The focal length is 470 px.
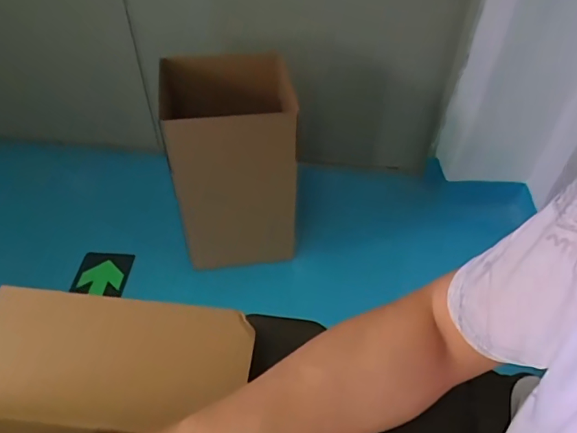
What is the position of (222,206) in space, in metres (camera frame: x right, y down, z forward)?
(-0.176, -0.027, 1.241)

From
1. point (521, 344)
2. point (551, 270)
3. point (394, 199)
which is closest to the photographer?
point (551, 270)

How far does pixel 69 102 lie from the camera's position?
180.6 cm

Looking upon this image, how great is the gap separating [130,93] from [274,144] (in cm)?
78.6

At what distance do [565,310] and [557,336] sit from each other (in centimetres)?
2.3

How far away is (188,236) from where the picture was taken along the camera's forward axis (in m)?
1.329

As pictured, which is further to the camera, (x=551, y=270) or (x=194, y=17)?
(x=194, y=17)

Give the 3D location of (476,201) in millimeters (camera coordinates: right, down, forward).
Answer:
(655, -51, 1621)

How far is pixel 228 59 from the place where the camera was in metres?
1.204

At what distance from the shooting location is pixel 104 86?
5.444ft

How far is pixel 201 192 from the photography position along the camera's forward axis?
1.197 meters

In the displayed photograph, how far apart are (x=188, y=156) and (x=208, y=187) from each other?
11.0 cm

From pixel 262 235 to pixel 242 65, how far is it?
472mm

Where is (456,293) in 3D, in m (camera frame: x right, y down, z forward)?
(0.134, 0.062, 0.371)

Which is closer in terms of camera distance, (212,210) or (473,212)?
(212,210)

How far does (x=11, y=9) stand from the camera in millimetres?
1429

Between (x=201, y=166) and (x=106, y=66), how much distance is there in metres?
0.683

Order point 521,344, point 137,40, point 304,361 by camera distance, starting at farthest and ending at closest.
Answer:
1. point 137,40
2. point 304,361
3. point 521,344

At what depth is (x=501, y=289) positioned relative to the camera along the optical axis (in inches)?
12.89

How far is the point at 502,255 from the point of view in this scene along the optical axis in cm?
33.9

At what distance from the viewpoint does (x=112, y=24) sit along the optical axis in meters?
1.344

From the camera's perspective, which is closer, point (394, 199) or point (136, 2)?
point (136, 2)
